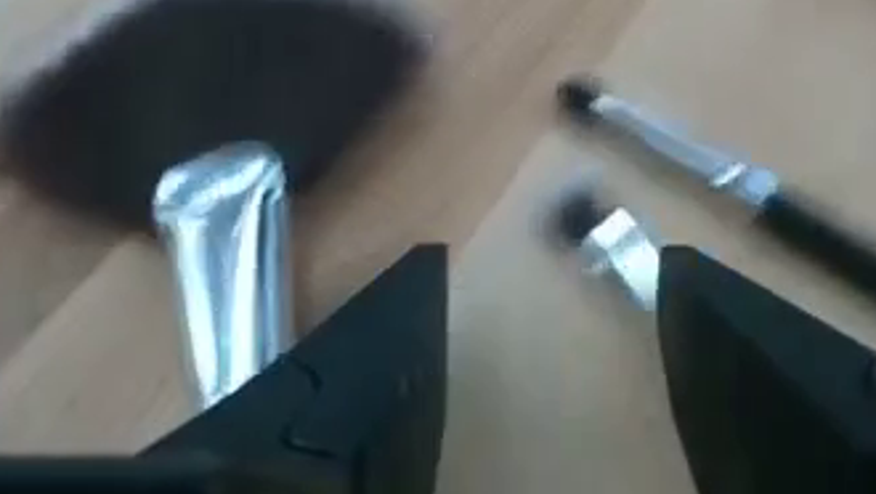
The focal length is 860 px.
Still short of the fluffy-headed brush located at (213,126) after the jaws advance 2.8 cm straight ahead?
Yes.
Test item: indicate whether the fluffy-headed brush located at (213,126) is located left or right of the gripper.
Left.
